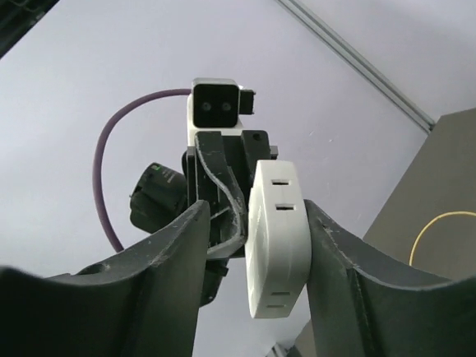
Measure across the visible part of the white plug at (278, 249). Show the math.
True size ~ 6.8 cm
Opposite edges: (278, 160), (278, 317)
Size in the image = 317 - 160 = 157 px
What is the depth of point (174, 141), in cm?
75.7
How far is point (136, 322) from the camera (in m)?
0.06
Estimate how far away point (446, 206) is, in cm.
63.1
